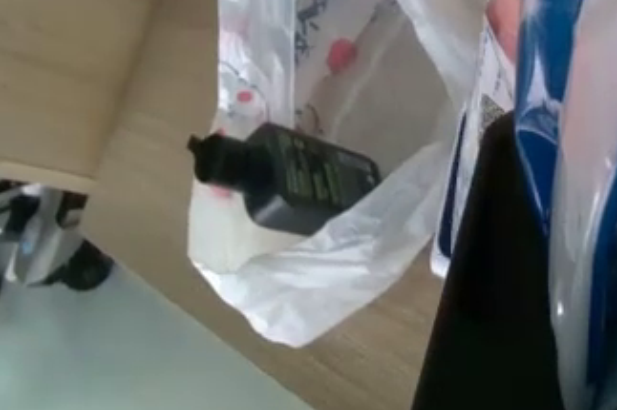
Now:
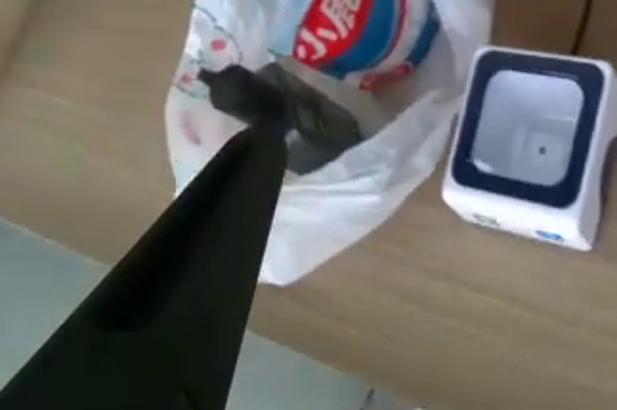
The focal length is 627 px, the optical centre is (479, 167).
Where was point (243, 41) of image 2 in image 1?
[267, 91]
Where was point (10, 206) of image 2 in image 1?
[115, 243]
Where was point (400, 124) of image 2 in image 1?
[384, 189]
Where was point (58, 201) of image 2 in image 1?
[146, 240]
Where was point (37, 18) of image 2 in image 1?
[140, 65]
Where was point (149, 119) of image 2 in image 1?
hidden
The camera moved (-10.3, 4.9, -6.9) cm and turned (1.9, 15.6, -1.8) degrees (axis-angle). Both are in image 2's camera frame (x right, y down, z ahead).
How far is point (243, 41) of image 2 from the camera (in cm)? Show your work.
In image 1: (267, 91)
Lens distortion: small
Without the rotation = (267, 91) rotated by (-1.9, -15.6, 1.8) degrees = (56, 92)
Disparity in x = 56 - 243 = -187 px
Pixels from centre = 56 - 479 = -423 px
Depth = (focal length * move right - pixels from centre * move ahead) / disparity = (627 * (-10.3) - (-423) * (-6.9)) / (-187) = (-6458.1 - 2918.7) / (-187) = -9376.8 / (-187) = 50.1 cm
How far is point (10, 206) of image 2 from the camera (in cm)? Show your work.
In image 1: (115, 243)
Lens distortion: small
Without the rotation = (115, 243) rotated by (-1.9, -15.6, 1.8) degrees = (-171, 268)
Disparity in x = -171 - 10 = -181 px
Pixels from centre = -171 - 479 = -650 px
Depth = (focal length * move right - pixels from centre * move ahead) / disparity = (627 * (-10.3) - (-650) * (-6.9)) / (-181) = (-6458.1 - 4485) / (-181) = -10943.1 / (-181) = 60.5 cm
